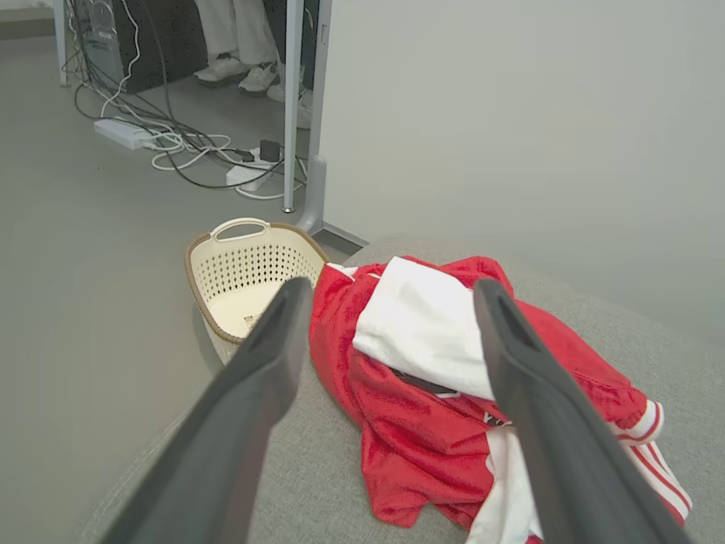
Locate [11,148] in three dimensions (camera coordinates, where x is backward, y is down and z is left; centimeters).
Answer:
(-138.2, -37.7, 106.9)

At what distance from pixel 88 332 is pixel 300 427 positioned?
2.415ft

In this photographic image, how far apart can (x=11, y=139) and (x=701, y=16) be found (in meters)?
1.80

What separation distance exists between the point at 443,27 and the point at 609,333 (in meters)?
0.56

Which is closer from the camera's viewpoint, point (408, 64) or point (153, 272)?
point (408, 64)

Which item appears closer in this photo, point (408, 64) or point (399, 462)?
point (399, 462)

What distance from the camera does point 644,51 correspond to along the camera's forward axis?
22.03 inches

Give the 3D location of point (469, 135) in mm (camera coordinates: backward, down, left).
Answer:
(-763, -247, -193)

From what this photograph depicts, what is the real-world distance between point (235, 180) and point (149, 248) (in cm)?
33.6

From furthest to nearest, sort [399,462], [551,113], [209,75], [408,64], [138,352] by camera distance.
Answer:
1. [209,75]
2. [138,352]
3. [408,64]
4. [551,113]
5. [399,462]

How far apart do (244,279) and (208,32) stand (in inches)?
57.18

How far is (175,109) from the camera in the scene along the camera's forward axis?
67.42 inches

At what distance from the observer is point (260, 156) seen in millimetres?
1413

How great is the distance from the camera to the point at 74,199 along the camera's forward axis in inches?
47.60

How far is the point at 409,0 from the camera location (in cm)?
70.2

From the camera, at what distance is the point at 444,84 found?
741 millimetres

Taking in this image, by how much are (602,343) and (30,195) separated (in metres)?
1.40

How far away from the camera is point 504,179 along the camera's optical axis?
0.77m

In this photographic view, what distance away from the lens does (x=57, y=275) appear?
3.258 feet

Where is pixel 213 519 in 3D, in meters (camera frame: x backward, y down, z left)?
(-0.060, 0.033, 0.020)

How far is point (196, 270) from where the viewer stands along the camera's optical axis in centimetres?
83.2

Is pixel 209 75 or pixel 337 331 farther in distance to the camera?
pixel 209 75

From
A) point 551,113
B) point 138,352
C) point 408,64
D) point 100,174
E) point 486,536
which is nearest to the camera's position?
point 486,536
